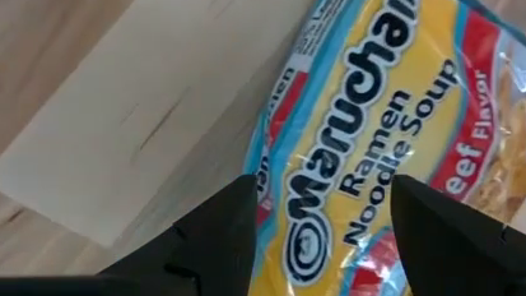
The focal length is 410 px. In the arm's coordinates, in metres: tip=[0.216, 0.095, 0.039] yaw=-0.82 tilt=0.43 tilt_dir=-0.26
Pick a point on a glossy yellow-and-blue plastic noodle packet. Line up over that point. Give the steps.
Glossy yellow-and-blue plastic noodle packet: at (410, 144)
Where the gripper would land: (302, 181)
Error right in the picture ≈ 0.038 m
Error up in the picture ≈ 0.008 m
Picture right, in the arm's axes = (cos(yaw), sin(yaw)) = (cos(-0.82), sin(-0.82)) = (0.682, -0.731)
Picture up, in the arm's axes = (-sin(yaw), cos(yaw)) = (0.731, 0.682)
Move = error right * picture right + error up * picture up = 0.038 * (0.682, -0.731) + 0.008 * (0.731, 0.682) = (0.032, -0.022) m
New position = tip + move = (0.216, 0.095) + (0.032, -0.022) = (0.248, 0.073) m
Distance to move = sqrt(0.032^2 + (-0.022)^2) = 0.039 m
Lined up before moving (within 0.02 m)? 0.039 >= 0.02, so no
